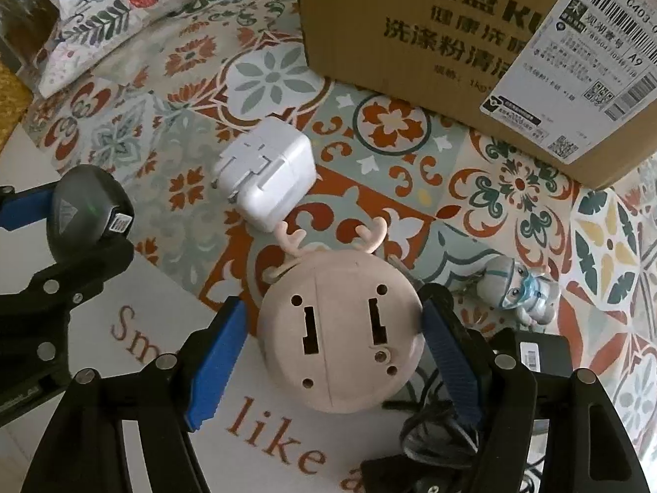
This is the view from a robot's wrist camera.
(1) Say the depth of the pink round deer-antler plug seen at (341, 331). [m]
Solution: 0.11 m
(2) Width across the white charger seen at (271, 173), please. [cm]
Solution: 4 cm
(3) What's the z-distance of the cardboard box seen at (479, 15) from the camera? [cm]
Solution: 11 cm
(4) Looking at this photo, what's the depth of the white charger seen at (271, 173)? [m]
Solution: 0.12 m
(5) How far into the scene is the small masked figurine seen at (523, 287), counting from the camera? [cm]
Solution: 12 cm
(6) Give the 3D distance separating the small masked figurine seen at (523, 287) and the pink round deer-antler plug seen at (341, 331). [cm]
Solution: 9 cm
